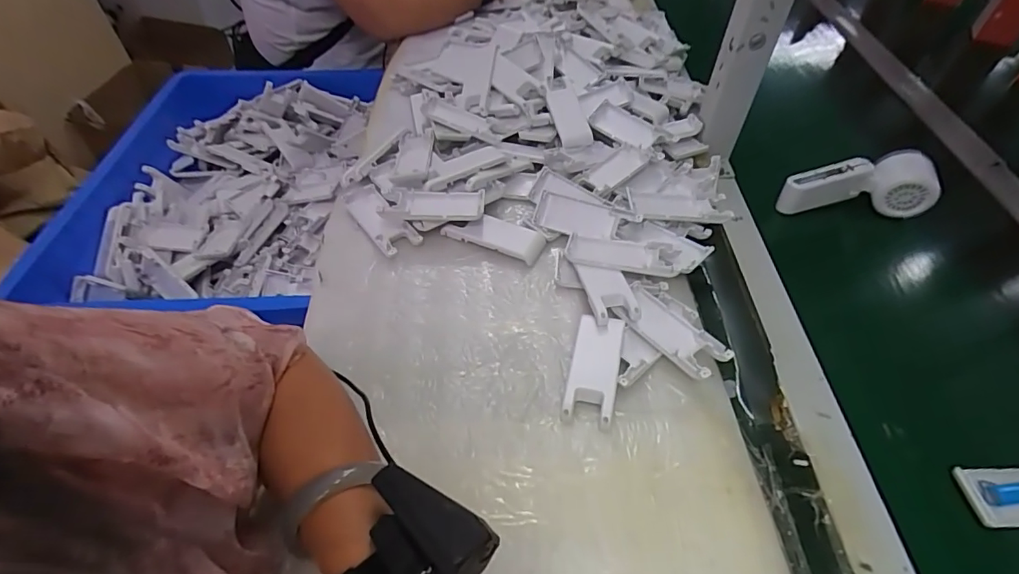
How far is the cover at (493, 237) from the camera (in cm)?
50.1
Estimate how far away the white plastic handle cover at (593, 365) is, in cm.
39.8
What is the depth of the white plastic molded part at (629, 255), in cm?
45.9
